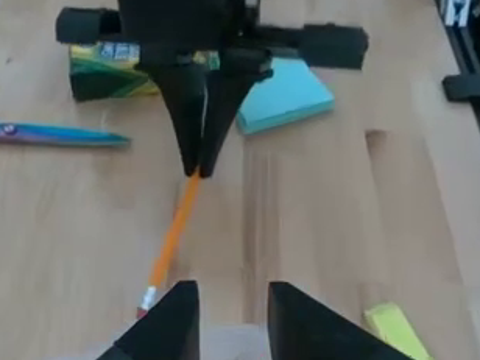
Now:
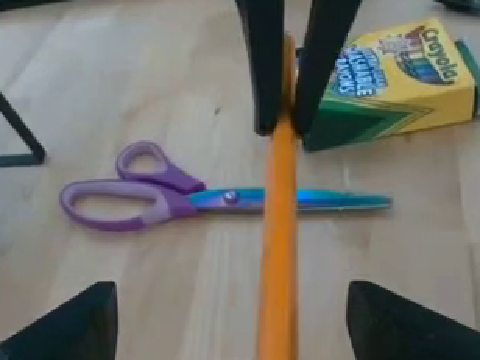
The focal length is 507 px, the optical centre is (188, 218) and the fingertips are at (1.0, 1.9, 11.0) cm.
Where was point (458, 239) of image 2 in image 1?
[172, 170]
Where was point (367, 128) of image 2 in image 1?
[121, 86]
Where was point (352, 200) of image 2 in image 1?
[103, 138]
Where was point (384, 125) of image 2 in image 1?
[134, 85]
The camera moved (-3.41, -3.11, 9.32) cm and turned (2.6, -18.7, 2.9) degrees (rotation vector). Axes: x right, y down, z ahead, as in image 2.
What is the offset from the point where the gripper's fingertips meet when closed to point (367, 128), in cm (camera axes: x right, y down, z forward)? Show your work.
Same point in image 1: (121, 86)
Lens distortion: small
Corrected for the turn = (121, 86) rotated by (-2.6, 18.7, -2.9) degrees = (282, 109)
Parallax in x = 282 - 367 = -85 px
Pixels from centre = 282 - 188 = 94 px
Depth = (focal length · move right - pixels from centre · move ahead) / parallax = (507 · (-3.41) - 94 · 9.32) / (-85) = (-1728.87 - 876.08) / (-85) = -2604.95 / (-85) = 30.6 cm
Right of the camera = (x - centre x) · depth / focal length = (367 - 188) · 30.6 / 507 = 10.8 cm
Down from the camera = (y - centre y) · depth / focal length = (128 - 218) · 30.6 / 507 = -5.4 cm
From the fingertips = (right, down, depth) - fingertips = (10.8, -5.4, 30.6) - (1.0, 1.9, 11.0) = (9.8, -7.3, 19.6) cm
Between the fingers? no
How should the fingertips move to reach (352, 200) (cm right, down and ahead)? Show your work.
Same point in image 1: (103, 138)
Lens distortion: small
Corrected for the turn = (103, 138) rotated by (-2.6, 18.7, -2.9) degrees = (267, 162)
Parallax in x = 267 - 352 = -85 px
Pixels from centre = 267 - 188 = 79 px
Depth = (focal length · move right - pixels from centre · move ahead) / parallax = (507 · (-3.41) - 79 · 9.32) / (-85) = (-1728.87 - 736.28) / (-85) = -2465.15 / (-85) = 29.0 cm
Right of the camera = (x - centre x) · depth / focal length = (352 - 188) · 29.0 / 507 = 9.4 cm
Down from the camera = (y - centre y) · depth / focal length = (200 - 218) · 29.0 / 507 = -1.0 cm
From the fingertips = (right, down, depth) - fingertips = (9.4, -1.0, 29.0) - (1.0, 1.9, 11.0) = (8.4, -2.9, 18.0) cm
Between the fingers? no
